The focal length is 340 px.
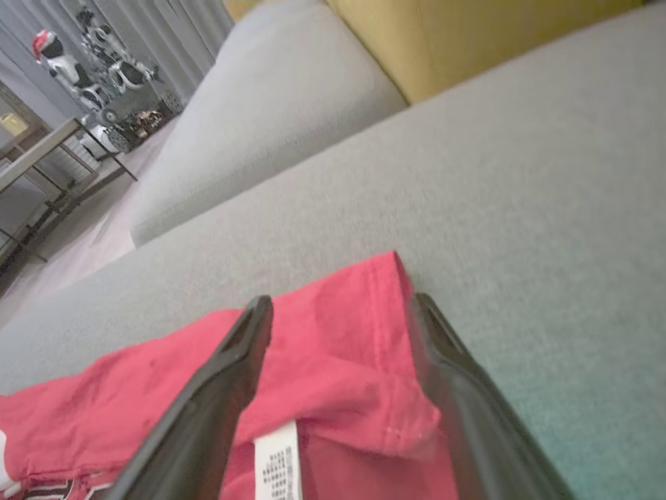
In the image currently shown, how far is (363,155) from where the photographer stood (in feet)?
1.056

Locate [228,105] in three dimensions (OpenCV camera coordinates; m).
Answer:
(-0.218, -0.300, 0.737)

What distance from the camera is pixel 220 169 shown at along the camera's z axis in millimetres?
592

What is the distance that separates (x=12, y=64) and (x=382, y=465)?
174.89 inches

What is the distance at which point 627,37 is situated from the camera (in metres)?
0.290

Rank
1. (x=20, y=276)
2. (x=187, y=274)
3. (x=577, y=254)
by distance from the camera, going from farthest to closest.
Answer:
1. (x=20, y=276)
2. (x=187, y=274)
3. (x=577, y=254)

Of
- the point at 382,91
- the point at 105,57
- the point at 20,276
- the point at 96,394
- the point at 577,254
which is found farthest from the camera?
the point at 105,57

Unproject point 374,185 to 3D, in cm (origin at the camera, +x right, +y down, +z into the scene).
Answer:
(3.3, -5.1, 27.4)

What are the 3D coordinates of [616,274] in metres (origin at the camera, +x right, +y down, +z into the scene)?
(0.126, 0.011, 0.148)

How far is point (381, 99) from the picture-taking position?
1.836 feet

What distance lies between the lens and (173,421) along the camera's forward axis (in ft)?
0.208

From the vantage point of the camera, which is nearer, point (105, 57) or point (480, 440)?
point (480, 440)

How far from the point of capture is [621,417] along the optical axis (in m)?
0.115

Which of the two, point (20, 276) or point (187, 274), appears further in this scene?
point (20, 276)

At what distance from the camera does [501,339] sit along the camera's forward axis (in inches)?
5.92

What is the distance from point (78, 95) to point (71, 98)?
444 millimetres

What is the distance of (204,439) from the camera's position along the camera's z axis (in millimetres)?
62

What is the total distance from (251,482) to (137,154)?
3199 millimetres

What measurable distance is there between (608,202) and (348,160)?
0.684 ft

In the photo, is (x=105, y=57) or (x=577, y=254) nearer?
(x=577, y=254)

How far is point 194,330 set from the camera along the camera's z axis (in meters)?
0.212

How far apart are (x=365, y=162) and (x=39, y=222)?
2960mm

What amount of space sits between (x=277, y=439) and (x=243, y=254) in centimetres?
18.1
